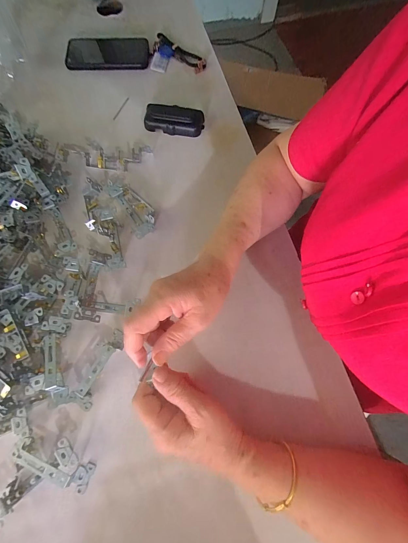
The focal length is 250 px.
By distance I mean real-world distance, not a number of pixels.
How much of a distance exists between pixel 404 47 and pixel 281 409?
14.99 inches

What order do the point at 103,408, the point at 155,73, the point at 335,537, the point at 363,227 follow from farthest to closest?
the point at 155,73, the point at 103,408, the point at 335,537, the point at 363,227

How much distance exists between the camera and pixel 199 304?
26.2cm

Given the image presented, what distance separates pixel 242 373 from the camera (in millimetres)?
341

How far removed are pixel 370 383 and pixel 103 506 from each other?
1.102 ft

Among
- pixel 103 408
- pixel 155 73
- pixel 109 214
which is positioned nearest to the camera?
pixel 103 408

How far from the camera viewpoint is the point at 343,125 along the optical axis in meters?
0.242

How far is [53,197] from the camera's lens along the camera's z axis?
0.392 meters

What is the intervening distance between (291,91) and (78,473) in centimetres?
152.8

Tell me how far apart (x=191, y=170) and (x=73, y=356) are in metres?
0.359

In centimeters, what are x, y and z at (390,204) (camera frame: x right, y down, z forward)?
(14.8, -5.3, 19.6)

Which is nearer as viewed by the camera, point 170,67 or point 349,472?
point 349,472

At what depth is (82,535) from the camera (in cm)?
28.8

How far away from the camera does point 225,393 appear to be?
1.085 feet

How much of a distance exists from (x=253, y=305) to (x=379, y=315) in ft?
0.598

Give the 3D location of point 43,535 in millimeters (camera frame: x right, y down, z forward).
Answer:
(-188, 310, 289)

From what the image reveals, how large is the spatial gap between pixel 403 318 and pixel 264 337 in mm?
187

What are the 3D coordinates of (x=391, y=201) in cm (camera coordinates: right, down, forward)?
(14.7, -5.5, 19.4)

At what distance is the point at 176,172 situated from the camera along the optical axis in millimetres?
448

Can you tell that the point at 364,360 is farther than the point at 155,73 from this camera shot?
No

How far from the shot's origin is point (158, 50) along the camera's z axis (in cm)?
52.7

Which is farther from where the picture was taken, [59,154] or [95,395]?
[59,154]

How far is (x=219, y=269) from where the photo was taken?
28.4cm
